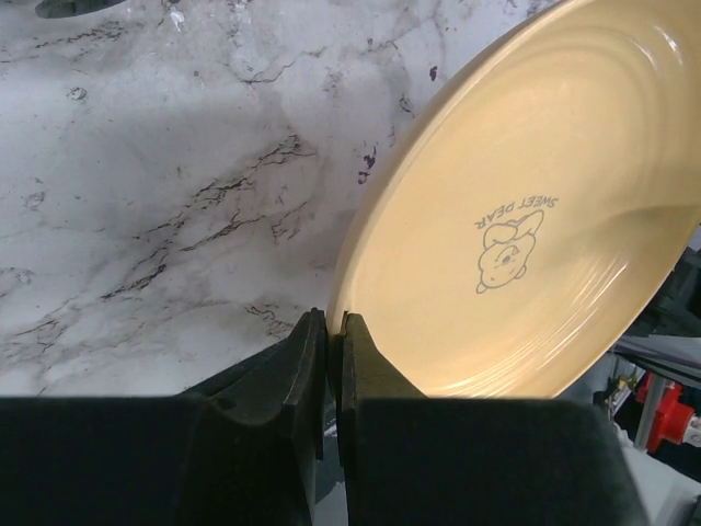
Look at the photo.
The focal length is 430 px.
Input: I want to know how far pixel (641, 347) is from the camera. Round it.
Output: about 71 centimeters
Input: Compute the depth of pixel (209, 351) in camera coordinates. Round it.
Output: about 23 centimeters
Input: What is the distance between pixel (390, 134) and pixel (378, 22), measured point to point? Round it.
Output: about 6 centimeters
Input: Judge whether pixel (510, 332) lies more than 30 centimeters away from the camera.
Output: no
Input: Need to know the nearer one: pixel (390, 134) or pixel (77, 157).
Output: pixel (77, 157)
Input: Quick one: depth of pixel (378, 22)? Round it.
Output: about 25 centimeters
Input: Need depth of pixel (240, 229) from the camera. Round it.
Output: about 23 centimeters
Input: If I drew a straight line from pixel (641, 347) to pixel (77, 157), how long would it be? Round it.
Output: about 82 centimeters
